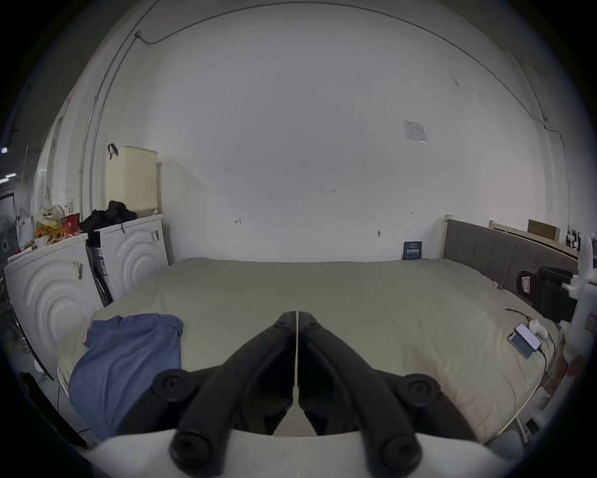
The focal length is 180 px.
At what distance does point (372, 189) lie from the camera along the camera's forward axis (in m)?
1.096

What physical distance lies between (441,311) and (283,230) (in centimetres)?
100.0

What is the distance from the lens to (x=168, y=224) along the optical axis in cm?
117.3

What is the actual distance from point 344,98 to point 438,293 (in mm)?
1331

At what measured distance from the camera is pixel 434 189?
1070mm

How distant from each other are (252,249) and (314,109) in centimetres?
106.9

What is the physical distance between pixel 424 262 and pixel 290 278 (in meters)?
0.944

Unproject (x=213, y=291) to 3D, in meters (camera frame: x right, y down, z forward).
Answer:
(-0.392, 0.236, 0.725)

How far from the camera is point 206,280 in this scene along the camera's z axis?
0.821 metres

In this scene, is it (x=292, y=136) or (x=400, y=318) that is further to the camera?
(x=292, y=136)

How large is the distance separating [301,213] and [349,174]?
418 millimetres

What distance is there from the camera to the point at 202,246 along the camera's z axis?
1.205 meters

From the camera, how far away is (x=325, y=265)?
1083 millimetres

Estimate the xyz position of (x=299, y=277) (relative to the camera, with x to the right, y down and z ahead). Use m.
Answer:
(0.004, 0.198, 0.905)

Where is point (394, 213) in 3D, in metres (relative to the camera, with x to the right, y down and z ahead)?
(0.677, -0.183, 1.126)

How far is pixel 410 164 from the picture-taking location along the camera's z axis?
41.05 inches

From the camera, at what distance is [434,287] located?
690 mm

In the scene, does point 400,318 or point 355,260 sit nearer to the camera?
point 400,318

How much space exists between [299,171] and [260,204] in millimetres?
337

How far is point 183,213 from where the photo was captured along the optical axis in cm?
115.4
